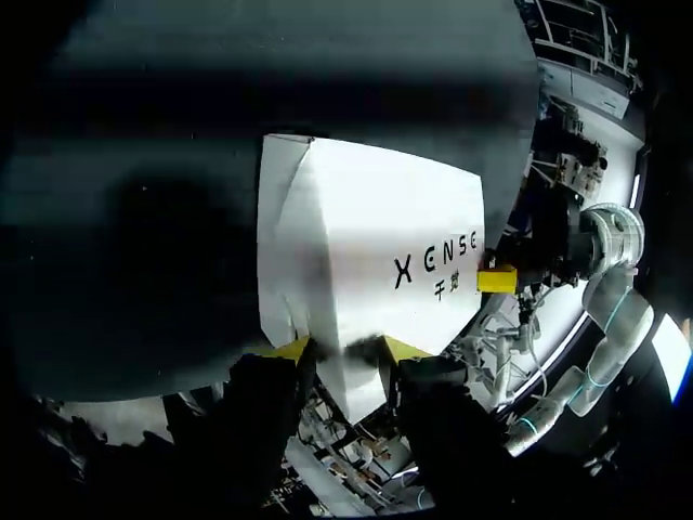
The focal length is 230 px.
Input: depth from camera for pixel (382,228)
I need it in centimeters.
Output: The camera is 10.7 cm from pixel (382,228).
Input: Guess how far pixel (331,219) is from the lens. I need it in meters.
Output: About 0.091 m from the camera.
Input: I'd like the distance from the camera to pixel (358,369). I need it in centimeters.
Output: Maybe 10.7 cm.
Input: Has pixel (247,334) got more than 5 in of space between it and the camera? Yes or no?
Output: yes
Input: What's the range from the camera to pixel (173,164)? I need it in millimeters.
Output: The depth is 82 mm.
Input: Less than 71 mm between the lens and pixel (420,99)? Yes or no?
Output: no
